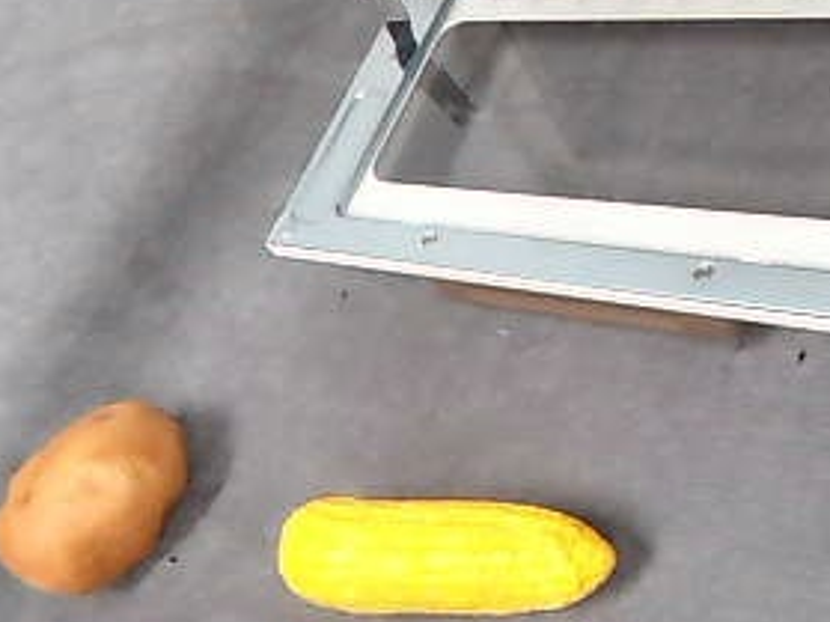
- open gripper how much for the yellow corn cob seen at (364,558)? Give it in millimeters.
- Around 39 mm, I'd say.
